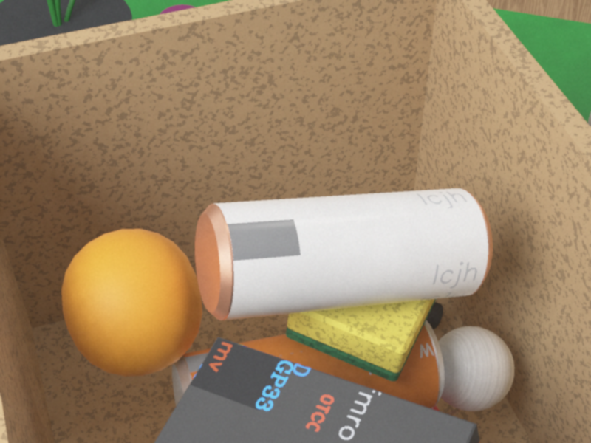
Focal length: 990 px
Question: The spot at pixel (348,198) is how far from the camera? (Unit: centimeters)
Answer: About 46.0 cm.

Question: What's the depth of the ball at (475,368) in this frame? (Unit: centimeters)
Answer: About 53.7 cm.

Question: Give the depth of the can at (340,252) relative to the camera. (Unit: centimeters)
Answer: About 44.1 cm.

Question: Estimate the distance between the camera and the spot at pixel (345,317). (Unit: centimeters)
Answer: About 47.9 cm.

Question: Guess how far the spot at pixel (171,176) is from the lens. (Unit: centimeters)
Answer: About 60.8 cm.

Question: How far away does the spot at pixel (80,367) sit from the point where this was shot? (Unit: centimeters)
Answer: About 64.2 cm.

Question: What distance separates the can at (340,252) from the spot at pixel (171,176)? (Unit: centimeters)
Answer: About 19.8 cm.

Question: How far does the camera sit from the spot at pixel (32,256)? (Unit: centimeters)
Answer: About 61.7 cm.

